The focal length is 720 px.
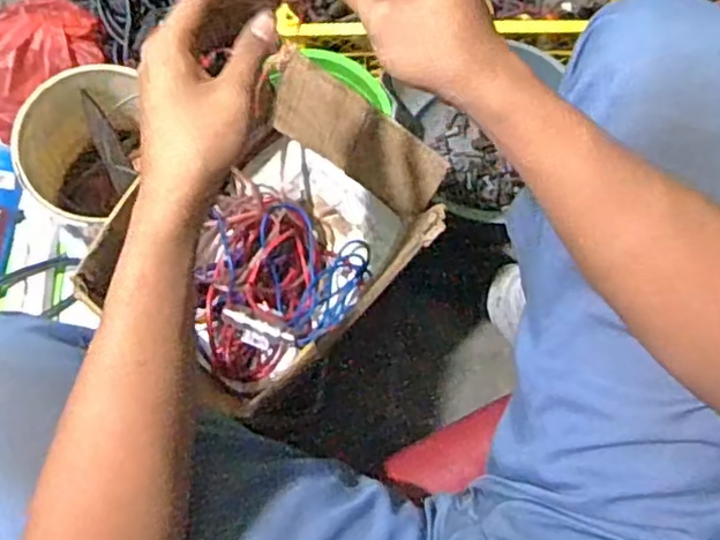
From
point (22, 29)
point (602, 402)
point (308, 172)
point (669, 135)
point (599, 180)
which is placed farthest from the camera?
point (22, 29)

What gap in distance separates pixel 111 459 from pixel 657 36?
0.409 m

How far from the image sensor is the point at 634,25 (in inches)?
17.65

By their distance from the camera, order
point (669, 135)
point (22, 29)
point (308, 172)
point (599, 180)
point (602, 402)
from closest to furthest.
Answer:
point (599, 180)
point (669, 135)
point (602, 402)
point (308, 172)
point (22, 29)

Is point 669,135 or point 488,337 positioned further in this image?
point 488,337

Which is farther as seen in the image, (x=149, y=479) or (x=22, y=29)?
(x=22, y=29)

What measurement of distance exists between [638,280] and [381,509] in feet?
0.869

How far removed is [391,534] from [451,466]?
0.154m

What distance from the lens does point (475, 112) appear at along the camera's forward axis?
410 mm

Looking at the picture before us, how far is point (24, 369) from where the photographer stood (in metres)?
0.464

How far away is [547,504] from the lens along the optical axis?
0.524m

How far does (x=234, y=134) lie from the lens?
0.414 metres

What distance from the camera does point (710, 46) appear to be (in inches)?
17.17

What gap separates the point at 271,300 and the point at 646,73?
0.457m

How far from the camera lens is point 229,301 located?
2.501ft

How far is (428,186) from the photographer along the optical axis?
679mm

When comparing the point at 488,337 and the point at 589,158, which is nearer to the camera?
the point at 589,158

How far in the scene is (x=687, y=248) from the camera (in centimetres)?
38.4

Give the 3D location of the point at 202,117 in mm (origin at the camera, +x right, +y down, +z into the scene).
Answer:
(-89, -86, 405)

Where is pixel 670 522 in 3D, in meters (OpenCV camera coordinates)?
(0.212, 0.172, 0.488)

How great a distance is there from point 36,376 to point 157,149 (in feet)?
0.587

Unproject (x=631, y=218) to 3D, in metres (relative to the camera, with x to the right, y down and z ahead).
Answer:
(0.149, -0.028, 0.393)

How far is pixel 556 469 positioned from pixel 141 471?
0.295m
